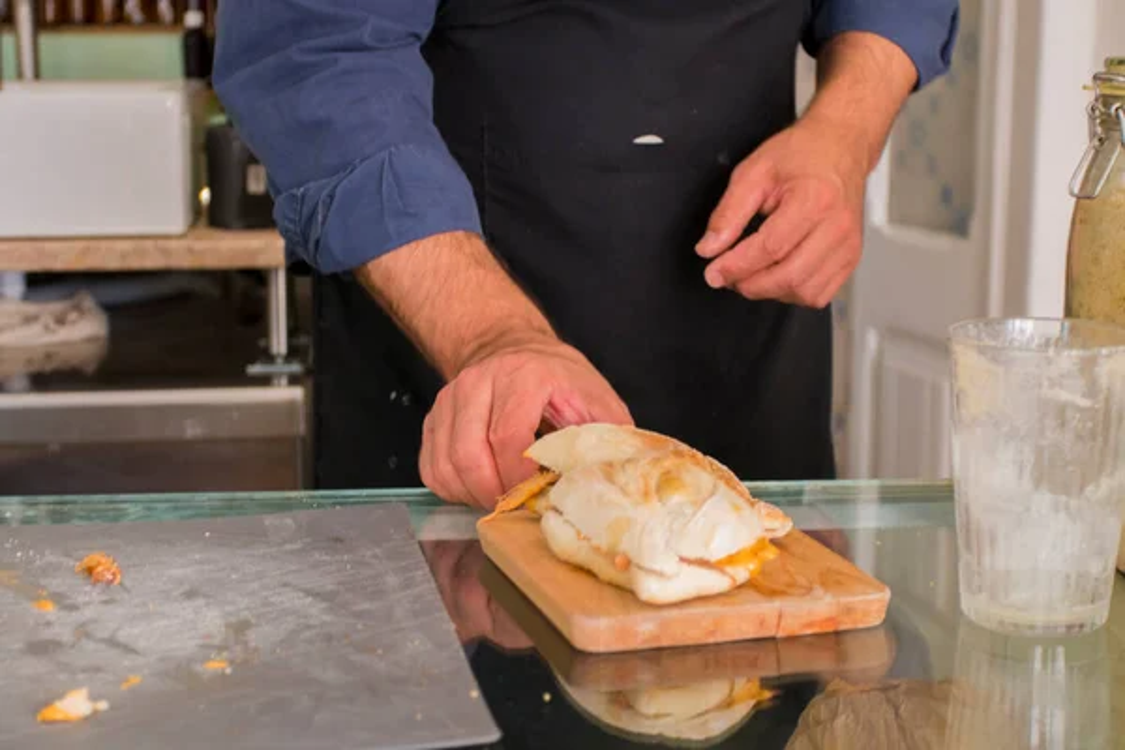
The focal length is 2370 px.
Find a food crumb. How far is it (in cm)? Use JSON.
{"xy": [72, 707], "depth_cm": 111.0}
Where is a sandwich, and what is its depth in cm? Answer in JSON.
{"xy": [647, 514], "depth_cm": 125.4}
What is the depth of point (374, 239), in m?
1.814
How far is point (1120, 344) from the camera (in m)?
1.268
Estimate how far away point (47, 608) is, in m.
1.266
